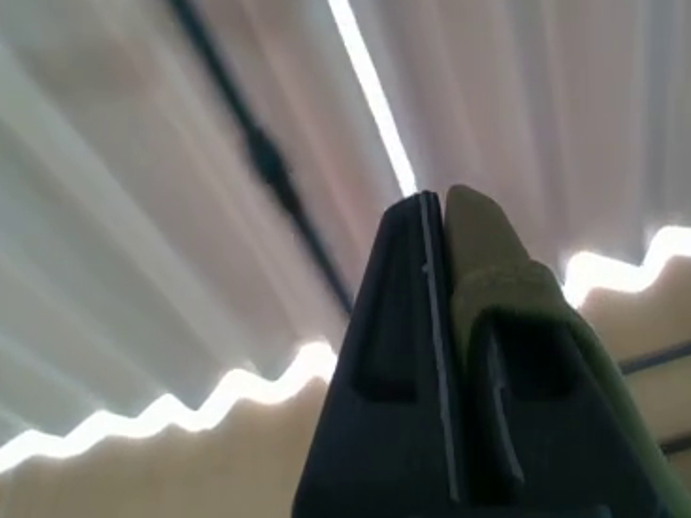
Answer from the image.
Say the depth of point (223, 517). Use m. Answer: Around 1.254 meters.
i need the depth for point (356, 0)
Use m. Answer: Around 0.715 meters.
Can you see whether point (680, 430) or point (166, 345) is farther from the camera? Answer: Point (166, 345).
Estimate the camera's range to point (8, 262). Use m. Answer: Around 1.003 meters.
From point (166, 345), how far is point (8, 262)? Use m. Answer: Around 0.323 meters.
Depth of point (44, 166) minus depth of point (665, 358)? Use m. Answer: Around -0.247 meters.
